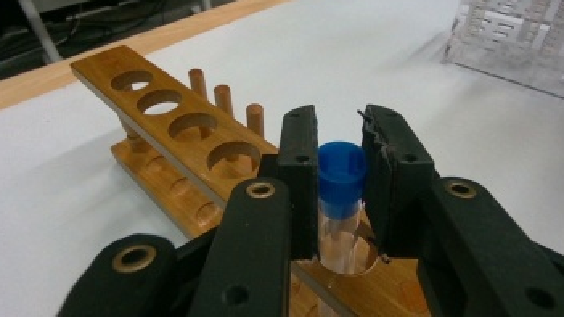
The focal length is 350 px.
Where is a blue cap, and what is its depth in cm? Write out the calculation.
Location: (341, 155)
Opposite edges: (342, 142), (342, 218)
Size in the image = 218 - 142 = 76 px
True size ≈ 2.0 cm
Depth = focal length × true size / size in the image = 350 × 2.0 / 76 = 9.2 cm
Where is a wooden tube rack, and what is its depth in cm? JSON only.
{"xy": [190, 152], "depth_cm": 15.3}
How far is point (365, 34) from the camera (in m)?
0.430
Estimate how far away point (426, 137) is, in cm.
28.9
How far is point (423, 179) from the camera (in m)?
0.074
